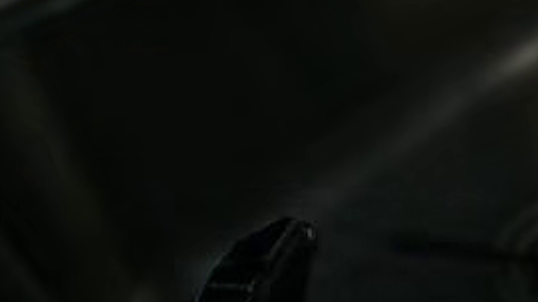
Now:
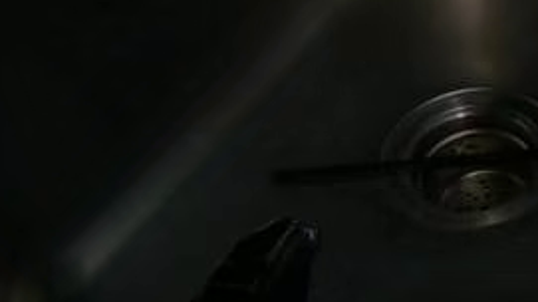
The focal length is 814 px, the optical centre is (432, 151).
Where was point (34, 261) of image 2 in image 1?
[159, 268]
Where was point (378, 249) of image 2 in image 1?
out of view
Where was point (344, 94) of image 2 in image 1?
[471, 176]
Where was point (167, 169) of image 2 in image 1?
[294, 211]
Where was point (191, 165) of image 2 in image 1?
[316, 212]
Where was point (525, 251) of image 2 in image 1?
out of view
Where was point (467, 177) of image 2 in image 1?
out of view
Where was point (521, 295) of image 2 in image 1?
out of view
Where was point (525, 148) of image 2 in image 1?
out of view
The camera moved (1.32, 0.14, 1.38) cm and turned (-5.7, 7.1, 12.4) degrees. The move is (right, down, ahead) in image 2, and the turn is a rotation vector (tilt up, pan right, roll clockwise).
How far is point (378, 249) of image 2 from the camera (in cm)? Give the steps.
Same point in image 1: out of view, so can't triangulate
Depth by eye ≈ 43.1 cm
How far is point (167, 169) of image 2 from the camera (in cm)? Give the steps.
Same point in image 1: (294, 211)
Lens distortion: small
Corrected for the turn = (294, 211) rotated by (5.7, -7.1, -12.4) degrees = (197, 171)
Shift in x = 197 − 167 = 30 px
Pixels from centre = 197 − 432 = -235 px
Depth = (focal length × move right − pixels from centre × move ahead) / shift = (814 × 1.32 − (-235) × 1.38) / 30 = (1074.48 − (-324.3)) / 30 = 1398.78 / 30 = 46.6 cm
